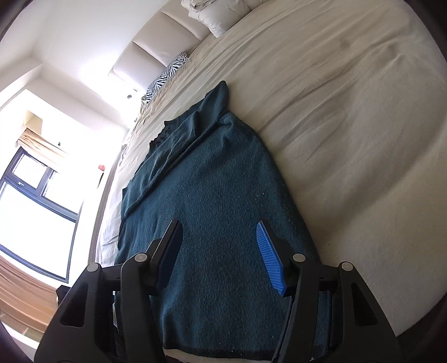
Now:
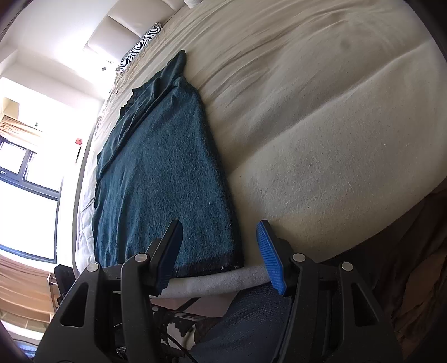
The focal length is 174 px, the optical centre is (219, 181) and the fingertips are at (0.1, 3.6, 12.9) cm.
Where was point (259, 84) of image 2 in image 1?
[341, 133]
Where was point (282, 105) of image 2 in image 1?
[378, 166]
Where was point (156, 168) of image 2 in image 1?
[207, 228]
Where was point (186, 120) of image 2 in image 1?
[249, 173]
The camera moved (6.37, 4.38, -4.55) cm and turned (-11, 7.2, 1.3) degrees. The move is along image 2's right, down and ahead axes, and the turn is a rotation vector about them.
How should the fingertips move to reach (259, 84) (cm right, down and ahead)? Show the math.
In image 1: (341, 133)
Lens distortion: too large to triangulate
Depth by eye ≈ 20.2 cm
Right of the camera ≈ 5.3 cm
Down from the camera ≈ -13.0 cm
Offset = (right, down, depth) - fingertips = (5.3, -13.0, 20.2) - (0.1, 3.6, 12.9) = (5.2, -16.6, 7.3) cm
Between the fingers? no
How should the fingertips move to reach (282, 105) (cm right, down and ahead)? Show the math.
In image 1: (378, 166)
Lens distortion: too large to triangulate
Depth by eye ≈ 17.0 cm
Right of the camera ≈ 7.0 cm
Down from the camera ≈ -8.4 cm
Offset = (right, down, depth) - fingertips = (7.0, -8.4, 17.0) - (0.1, 3.6, 12.9) = (6.9, -12.0, 4.1) cm
Between the fingers? no
